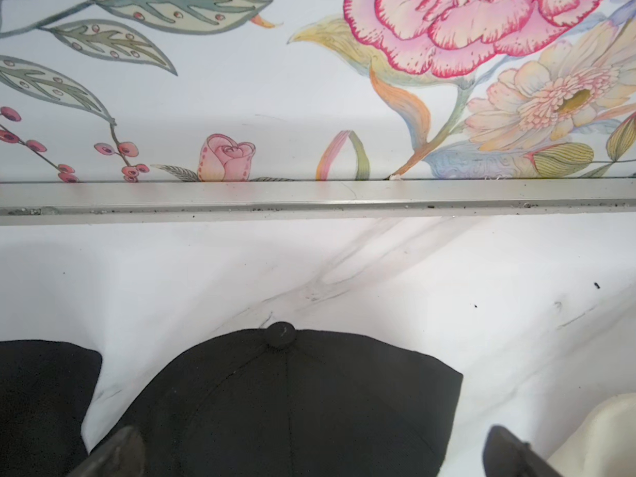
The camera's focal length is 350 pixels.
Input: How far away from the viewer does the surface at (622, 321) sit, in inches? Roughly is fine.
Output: 11 in
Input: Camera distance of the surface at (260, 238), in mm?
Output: 282 mm
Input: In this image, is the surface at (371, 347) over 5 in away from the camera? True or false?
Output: true
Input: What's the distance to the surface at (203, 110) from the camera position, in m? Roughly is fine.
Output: 0.25 m
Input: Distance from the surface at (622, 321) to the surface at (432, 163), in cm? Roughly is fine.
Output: 19 cm
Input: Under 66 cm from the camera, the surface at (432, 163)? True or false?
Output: true
